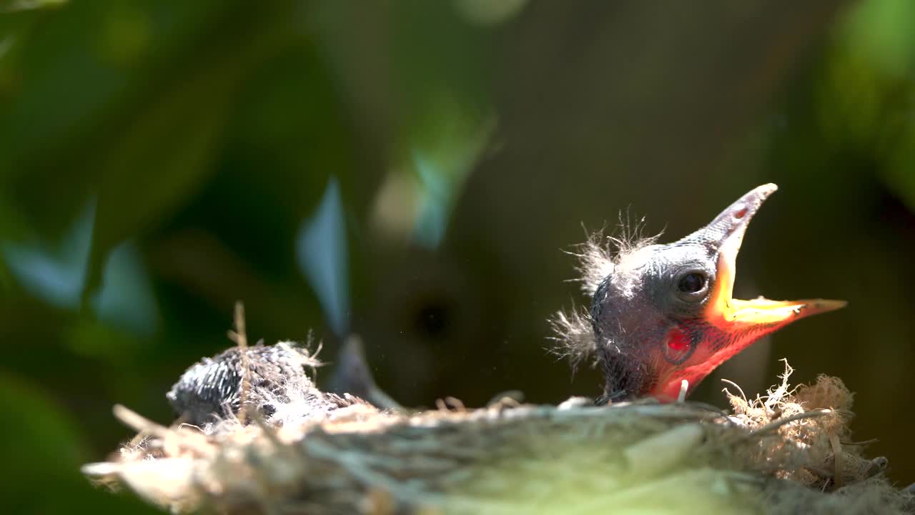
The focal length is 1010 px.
[INFO] the nestling with open beak depth (from camera) (millimetres): 163
[INFO] distance from camera to the nest (millimetres): 114
[INFO] distance from camera to the spot at (524, 34) (millimetres): 180
[INFO] depth at the spot at (784, 159) (millimetres): 191
[INFO] depth at the spot at (459, 204) (millimetres): 186
[INFO] sensor-to-spot at (132, 54) distance (millimetres): 143
